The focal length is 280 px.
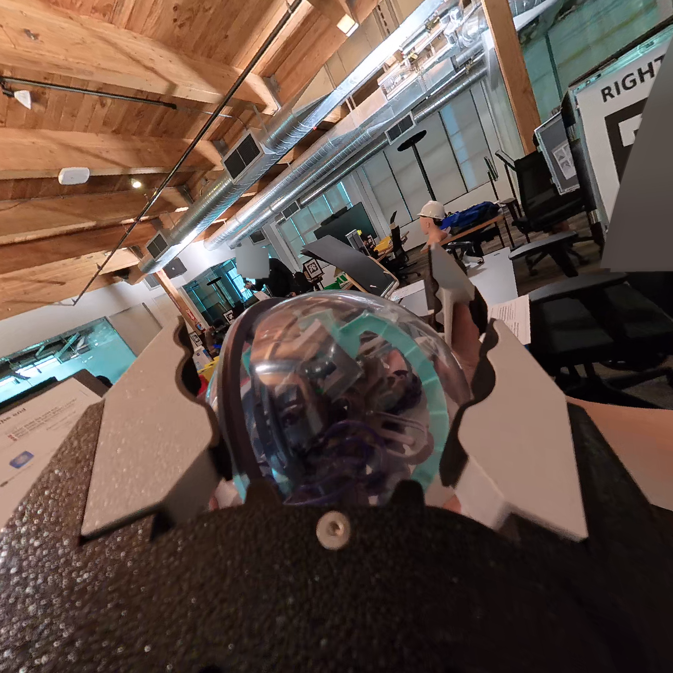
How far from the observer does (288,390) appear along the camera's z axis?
0.123m

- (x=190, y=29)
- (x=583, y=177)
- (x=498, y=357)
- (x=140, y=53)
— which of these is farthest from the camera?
(x=190, y=29)

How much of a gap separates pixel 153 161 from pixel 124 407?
4.637 meters

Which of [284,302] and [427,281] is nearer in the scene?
[284,302]

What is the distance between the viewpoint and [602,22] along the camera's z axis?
416.3 centimetres

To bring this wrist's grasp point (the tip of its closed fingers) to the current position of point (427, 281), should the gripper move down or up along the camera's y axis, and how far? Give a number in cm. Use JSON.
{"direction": "up", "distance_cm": 6.0}

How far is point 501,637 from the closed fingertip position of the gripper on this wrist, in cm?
12.9

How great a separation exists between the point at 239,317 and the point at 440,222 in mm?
3023

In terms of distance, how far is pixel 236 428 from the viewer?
0.108 m

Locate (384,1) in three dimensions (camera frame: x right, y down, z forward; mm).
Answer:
(437, -3031, 2558)

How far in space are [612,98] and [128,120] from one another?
14.241ft

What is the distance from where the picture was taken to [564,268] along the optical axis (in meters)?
1.214

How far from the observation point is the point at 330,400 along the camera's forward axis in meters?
0.125

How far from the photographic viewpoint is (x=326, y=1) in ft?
8.387

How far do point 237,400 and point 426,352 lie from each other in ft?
0.294

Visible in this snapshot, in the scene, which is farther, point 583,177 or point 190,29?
point 190,29

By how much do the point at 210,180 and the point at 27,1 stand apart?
310.6cm

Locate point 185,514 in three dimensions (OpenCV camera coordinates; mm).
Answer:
(-33, 39, 62)

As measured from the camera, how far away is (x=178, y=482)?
0.199 ft

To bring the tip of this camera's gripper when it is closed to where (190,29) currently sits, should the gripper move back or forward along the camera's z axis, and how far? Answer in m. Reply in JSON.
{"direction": "forward", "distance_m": 2.399}

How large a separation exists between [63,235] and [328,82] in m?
4.775

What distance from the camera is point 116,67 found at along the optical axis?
214.6cm

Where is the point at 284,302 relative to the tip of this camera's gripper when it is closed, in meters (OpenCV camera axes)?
(-0.028, -0.004, 0.000)

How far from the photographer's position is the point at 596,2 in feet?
13.494

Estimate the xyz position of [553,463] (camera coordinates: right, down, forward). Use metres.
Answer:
(0.050, 0.029, 0.065)

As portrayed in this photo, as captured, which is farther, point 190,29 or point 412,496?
point 190,29

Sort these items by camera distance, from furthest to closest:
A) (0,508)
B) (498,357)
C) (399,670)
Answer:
(0,508)
(498,357)
(399,670)
